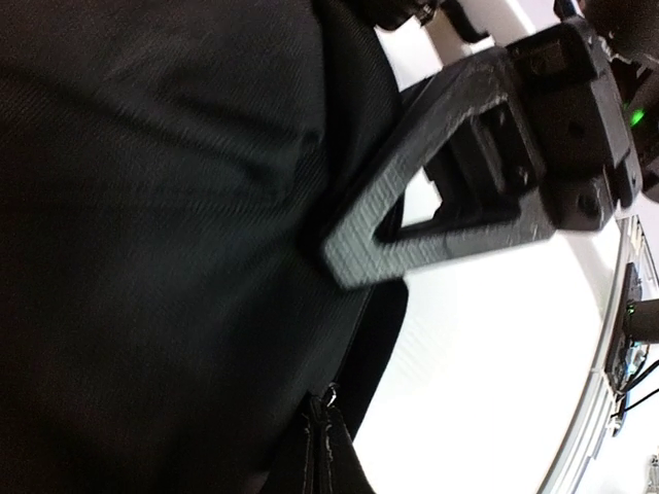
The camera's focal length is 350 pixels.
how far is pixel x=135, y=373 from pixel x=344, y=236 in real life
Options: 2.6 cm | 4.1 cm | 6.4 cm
6.4 cm
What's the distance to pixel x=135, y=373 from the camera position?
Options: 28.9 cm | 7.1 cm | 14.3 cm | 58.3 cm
7.1 cm
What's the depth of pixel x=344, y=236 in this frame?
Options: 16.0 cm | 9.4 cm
9.4 cm
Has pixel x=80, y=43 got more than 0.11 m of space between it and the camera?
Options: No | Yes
No
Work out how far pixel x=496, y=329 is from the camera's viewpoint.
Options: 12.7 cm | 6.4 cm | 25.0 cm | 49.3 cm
25.0 cm
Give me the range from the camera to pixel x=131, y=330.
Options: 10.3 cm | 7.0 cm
7.0 cm
